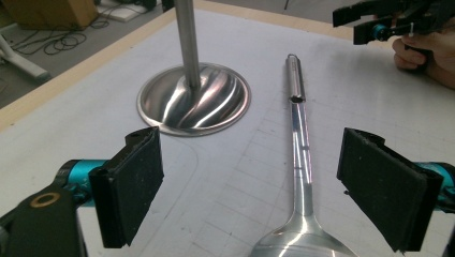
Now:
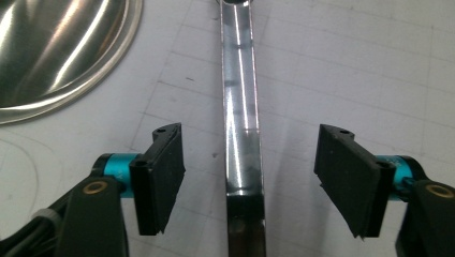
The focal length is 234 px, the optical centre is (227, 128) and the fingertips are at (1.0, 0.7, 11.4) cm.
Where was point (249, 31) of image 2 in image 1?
[303, 114]
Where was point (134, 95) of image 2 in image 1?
[245, 133]
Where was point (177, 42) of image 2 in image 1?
[266, 115]
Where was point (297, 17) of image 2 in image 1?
[326, 113]
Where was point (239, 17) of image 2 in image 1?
[298, 108]
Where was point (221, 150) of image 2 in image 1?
[288, 162]
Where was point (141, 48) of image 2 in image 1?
[248, 115]
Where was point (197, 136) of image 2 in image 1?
[276, 154]
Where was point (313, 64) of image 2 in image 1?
[334, 133]
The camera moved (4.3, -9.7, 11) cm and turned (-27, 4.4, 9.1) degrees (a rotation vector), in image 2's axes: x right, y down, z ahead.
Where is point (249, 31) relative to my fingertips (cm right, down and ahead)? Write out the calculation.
In image 1: (303, 114)
Lens distortion: small
Corrected for the turn = (303, 114) rotated by (27, -4.4, -9.1) degrees = (281, -20)
Parallax in y = -20 − 31 = -51 px
Pixels from centre = -20 − 128 = -148 px
Depth = (focal length × move down − pixels from centre × move ahead) ÷ parallax = (234 × (-9.7) − (-148) × 11) ÷ (-51) = (-2269.8 − (-1628)) ÷ (-51) = -641.8 ÷ (-51) = 12.6 cm
Right of the camera = (x − centre x) × depth ÷ focal length = (249 − 227) × 12.6 ÷ 234 = 1.2 cm
Down from the camera = (y − centre y) × depth ÷ focal length = (31 − 128) × 12.6 ÷ 234 = -5.2 cm
Offset = (right, down, depth) − fingertips = (1.2, -5.2, 12.6) − (1.0, 0.7, 11.4) = (0.2, -5.9, 1.2) cm
Between the fingers? no
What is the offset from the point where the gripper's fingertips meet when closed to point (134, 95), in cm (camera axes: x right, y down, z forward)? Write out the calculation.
In image 1: (245, 133)
Lens distortion: small
Corrected for the turn = (245, 133) rotated by (27, -4.4, -9.1) degrees = (219, 14)
Parallax in x = 219 − 134 = 85 px
Pixels from centre = 219 − 227 = -8 px
Depth = (focal length × move right − pixels from centre × move ahead) ÷ parallax = (234 × 4.3 − (-8) × 11) ÷ 85 = (1006.2 − (-88)) ÷ 85 = 1094.2 ÷ 85 = 12.9 cm
Right of the camera = (x − centre x) × depth ÷ focal length = (134 − 227) × 12.9 ÷ 234 = -5.1 cm
Down from the camera = (y − centre y) × depth ÷ focal length = (95 − 128) × 12.9 ÷ 234 = -1.8 cm
Offset = (right, down, depth) − fingertips = (-5.1, -1.8, 12.9) − (1.0, 0.7, 11.4) = (-6.1, -2.5, 1.5) cm
Between the fingers? no
